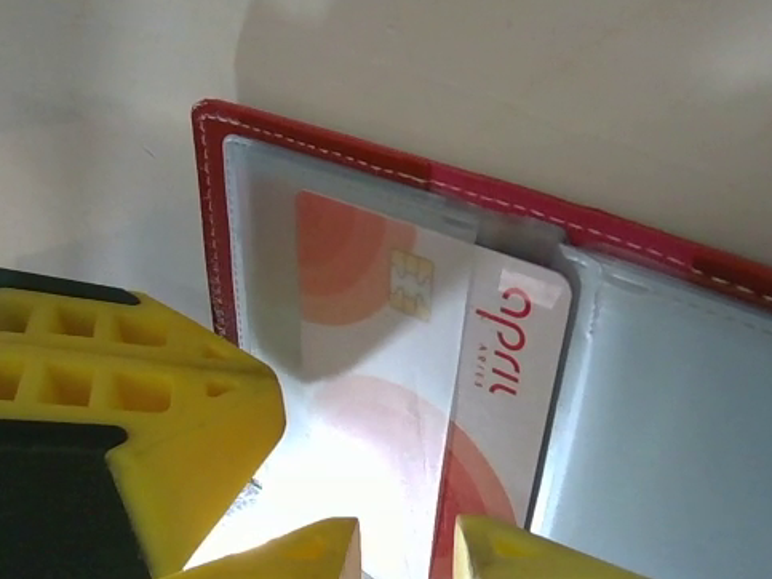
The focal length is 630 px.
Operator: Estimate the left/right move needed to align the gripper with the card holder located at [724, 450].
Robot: Right: 4.1cm.
